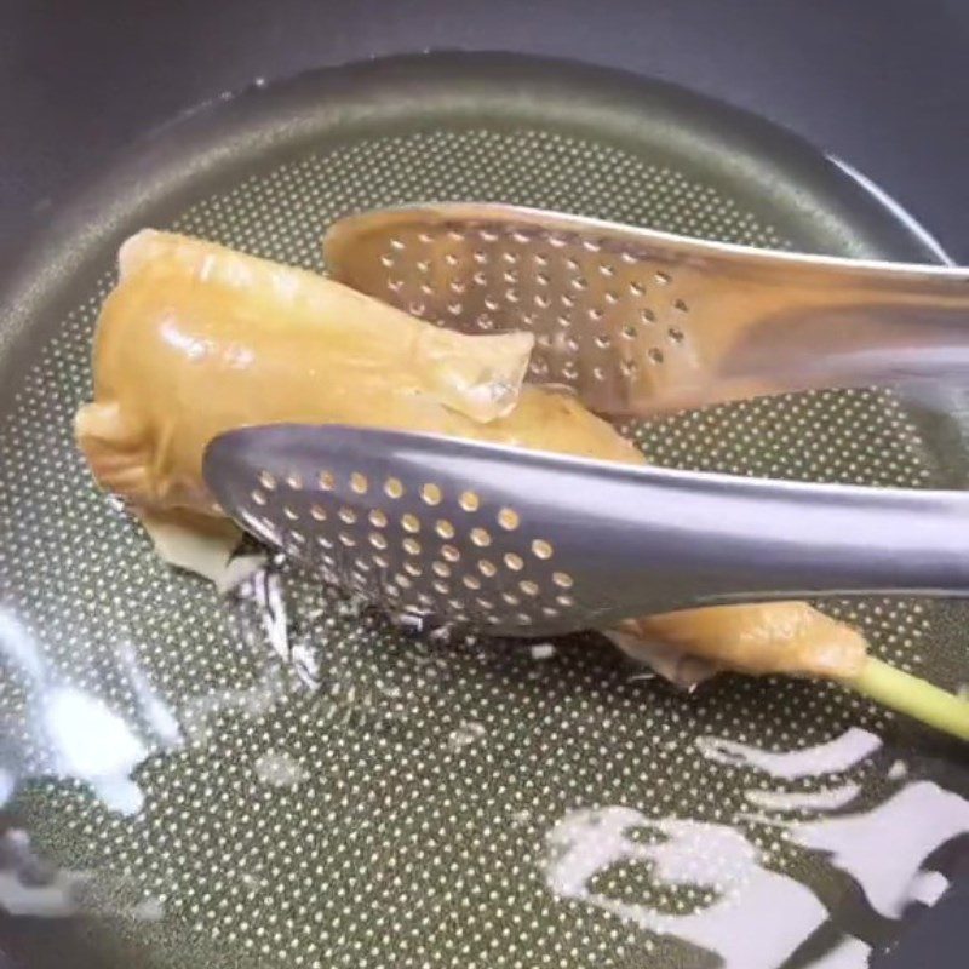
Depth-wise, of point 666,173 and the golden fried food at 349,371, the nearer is the golden fried food at 349,371.
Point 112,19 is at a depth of 43.9 centimeters.
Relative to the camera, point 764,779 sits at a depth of 36.8 centimeters.
